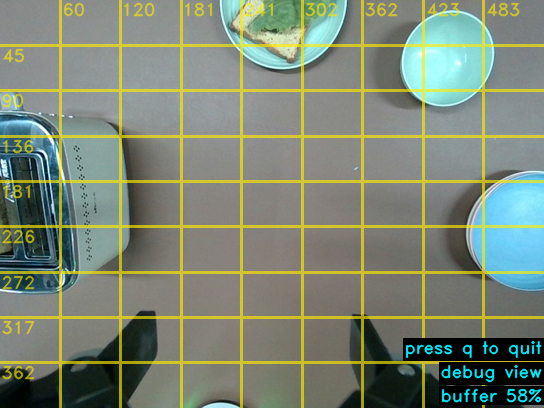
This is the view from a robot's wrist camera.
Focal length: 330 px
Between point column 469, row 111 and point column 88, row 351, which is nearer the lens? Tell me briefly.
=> The nearer one is point column 469, row 111.
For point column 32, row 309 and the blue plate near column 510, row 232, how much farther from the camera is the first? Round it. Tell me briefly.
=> Point column 32, row 309 is 10 cm farther back.
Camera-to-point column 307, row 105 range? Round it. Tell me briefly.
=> Around 56 cm.
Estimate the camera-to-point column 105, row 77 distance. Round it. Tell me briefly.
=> Roughly 57 cm from the viewpoint.
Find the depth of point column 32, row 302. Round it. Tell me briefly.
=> Estimated at 66 cm.
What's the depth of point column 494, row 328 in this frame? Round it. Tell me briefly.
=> Depth: 63 cm.
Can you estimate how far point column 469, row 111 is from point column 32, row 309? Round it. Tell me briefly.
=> 91 cm or so.
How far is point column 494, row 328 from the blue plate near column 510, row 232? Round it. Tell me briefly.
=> It's about 20 cm.
